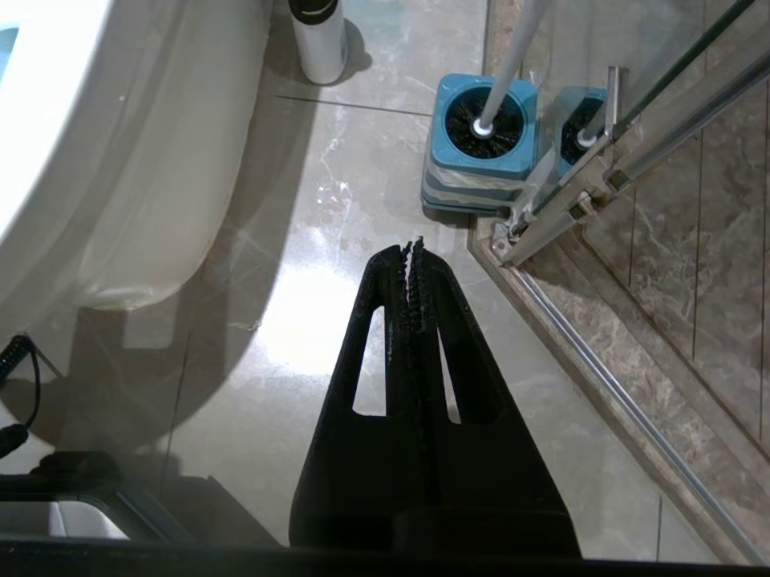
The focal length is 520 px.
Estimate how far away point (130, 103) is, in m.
0.338
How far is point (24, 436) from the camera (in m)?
0.544
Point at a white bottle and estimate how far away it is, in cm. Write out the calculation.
Pixel: (310, 26)
Edge pixels: (297, 44), (345, 35)
Size in pixels = sqrt((345 - 297)^2 + (44 - 35)^2) = 49 px
Physical size ≈ 5.8 cm
Distance = focal length * physical size / size in pixels = 520 * 5.8 / 49 = 61.6 cm
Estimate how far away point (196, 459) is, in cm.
63.3
